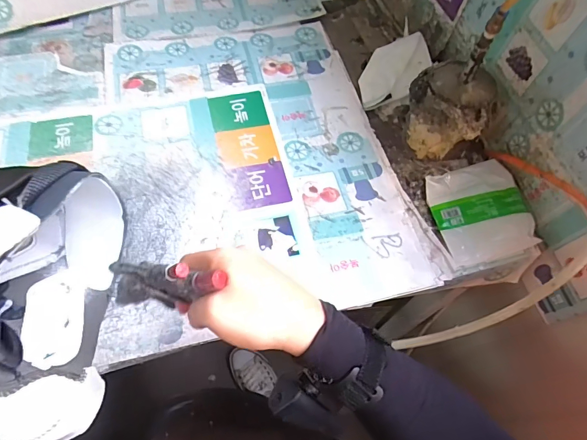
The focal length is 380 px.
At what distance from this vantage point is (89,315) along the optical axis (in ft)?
1.341

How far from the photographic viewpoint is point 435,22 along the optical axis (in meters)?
0.649

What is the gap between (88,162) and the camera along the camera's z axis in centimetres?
53.5

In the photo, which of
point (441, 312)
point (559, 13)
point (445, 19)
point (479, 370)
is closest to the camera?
point (559, 13)

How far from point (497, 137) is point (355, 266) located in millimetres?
301

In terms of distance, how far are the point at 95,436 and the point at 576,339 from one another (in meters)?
0.959

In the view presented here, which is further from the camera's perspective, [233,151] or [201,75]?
[201,75]

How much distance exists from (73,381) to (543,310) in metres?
0.591

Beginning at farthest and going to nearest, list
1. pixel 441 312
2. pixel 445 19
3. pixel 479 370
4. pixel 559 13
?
pixel 441 312
pixel 479 370
pixel 445 19
pixel 559 13

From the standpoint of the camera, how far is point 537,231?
0.534 m

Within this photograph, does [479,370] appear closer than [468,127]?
No

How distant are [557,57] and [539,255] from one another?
0.256 meters

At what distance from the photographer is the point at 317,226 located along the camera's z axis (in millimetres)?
504

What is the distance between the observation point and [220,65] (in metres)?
0.647

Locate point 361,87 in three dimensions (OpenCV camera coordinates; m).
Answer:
(0.113, -0.220, 0.632)

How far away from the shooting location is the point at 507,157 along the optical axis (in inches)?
21.21

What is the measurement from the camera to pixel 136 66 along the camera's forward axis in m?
0.636

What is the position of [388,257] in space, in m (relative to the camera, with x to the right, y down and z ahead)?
(0.123, 0.048, 0.488)

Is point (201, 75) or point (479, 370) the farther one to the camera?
point (479, 370)

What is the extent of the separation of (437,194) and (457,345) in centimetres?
40.4

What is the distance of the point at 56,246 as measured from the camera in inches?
17.24

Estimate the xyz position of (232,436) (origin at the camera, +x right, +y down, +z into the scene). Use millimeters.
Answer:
(-94, 330, 579)

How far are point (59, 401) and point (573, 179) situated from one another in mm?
587
